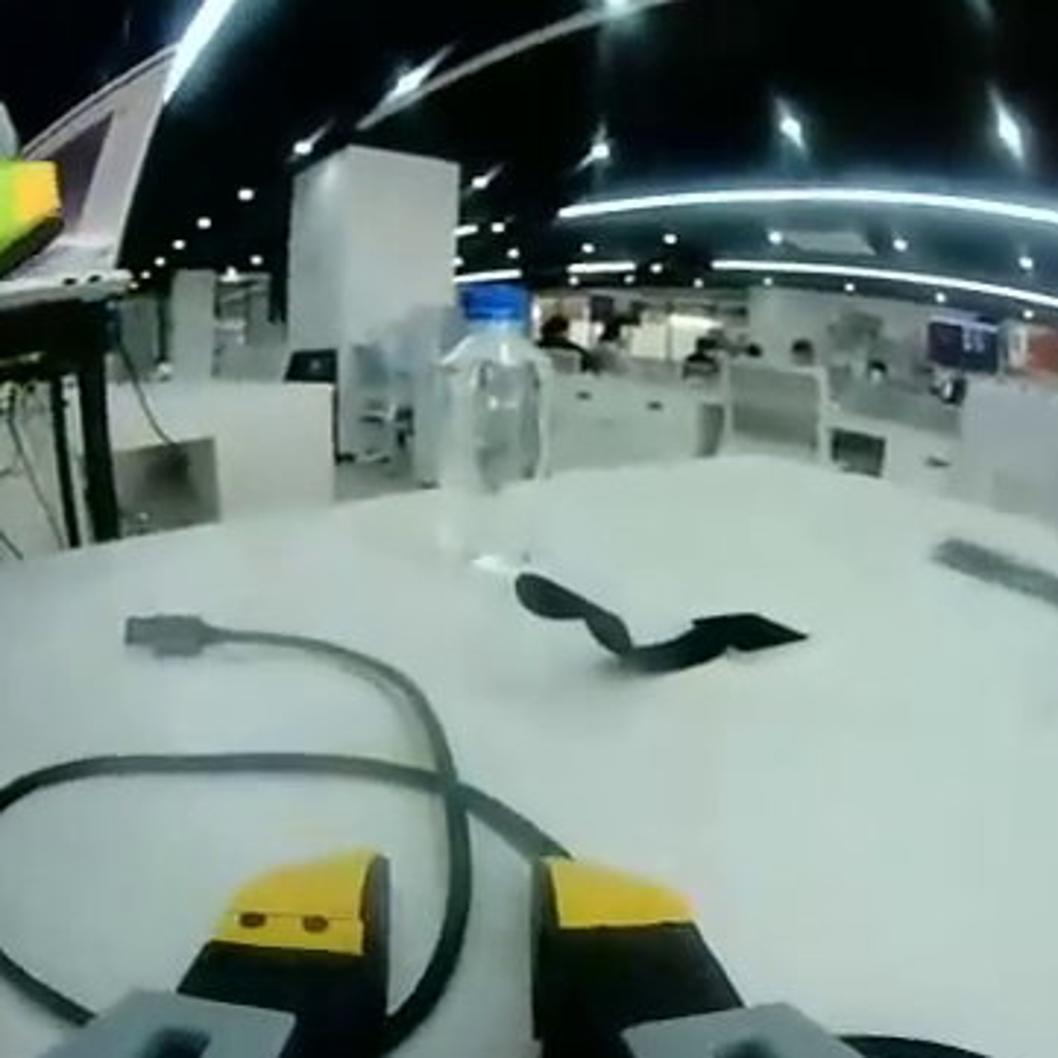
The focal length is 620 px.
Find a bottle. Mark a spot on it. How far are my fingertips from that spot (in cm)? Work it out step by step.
Where the fingertips would meet: pixel (531, 814), depth ≈ 12.8 cm
Bottle: pixel (493, 382), depth ≈ 28.5 cm
Ahead = object depth - fingertip depth = 28.5 - 12.8 = 15.7 cm
Right of the fingertips ≈ -0.5 cm
Down from the fingertips ≈ -14.0 cm
Total distance = sqrt(ahead^2 + right^2 + down^2) = sqrt(15.7^2 + (-0.5)^2 + (-14.0)^2) = 21.0 cm
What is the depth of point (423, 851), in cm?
13.2
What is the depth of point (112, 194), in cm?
40.0
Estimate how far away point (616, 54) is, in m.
2.67
